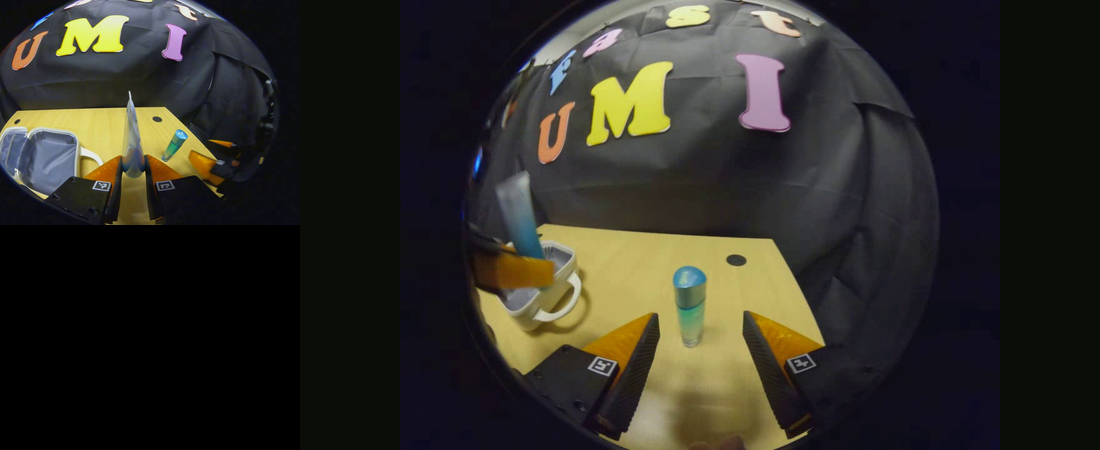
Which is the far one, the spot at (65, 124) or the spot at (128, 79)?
The spot at (128, 79).
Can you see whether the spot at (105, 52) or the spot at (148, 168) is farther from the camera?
The spot at (105, 52).
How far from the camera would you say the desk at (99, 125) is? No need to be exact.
~387mm.
